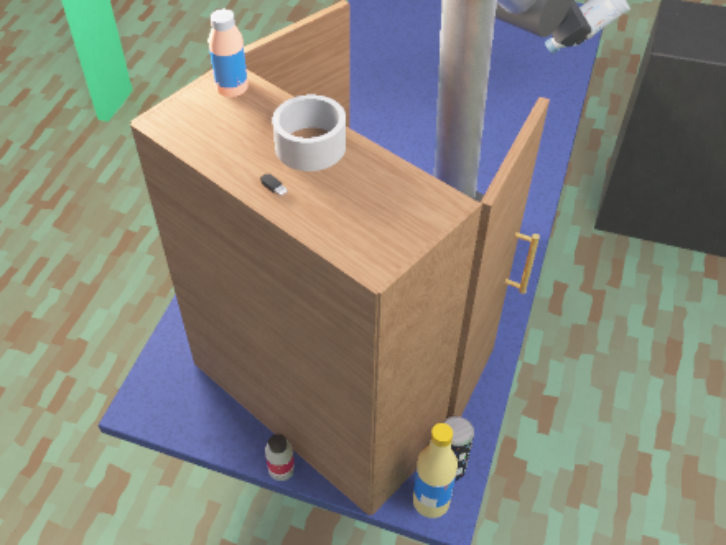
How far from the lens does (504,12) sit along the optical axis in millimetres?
1430

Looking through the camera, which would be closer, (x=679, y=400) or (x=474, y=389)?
(x=474, y=389)

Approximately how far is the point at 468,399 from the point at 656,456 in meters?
1.00

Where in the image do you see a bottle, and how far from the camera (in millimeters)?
(228, 55), 1091 millimeters

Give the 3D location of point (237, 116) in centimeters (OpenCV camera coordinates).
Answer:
(-17.0, -21.3, 111.7)

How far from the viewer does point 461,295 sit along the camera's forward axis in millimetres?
1131

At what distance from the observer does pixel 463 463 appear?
4.498 feet

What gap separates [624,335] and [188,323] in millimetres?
1526

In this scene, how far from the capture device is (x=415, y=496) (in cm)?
136.0

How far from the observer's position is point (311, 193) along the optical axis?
1.02 m

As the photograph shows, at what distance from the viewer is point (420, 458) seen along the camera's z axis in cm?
128.1

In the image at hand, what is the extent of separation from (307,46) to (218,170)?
337 mm

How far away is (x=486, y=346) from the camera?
147.1 centimetres

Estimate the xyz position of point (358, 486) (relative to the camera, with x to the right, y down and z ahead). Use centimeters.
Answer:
(-0.9, 34.1, 132.8)

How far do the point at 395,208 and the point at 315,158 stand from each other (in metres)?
0.12

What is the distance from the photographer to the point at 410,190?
102.6cm

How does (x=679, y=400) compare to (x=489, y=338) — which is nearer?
(x=489, y=338)
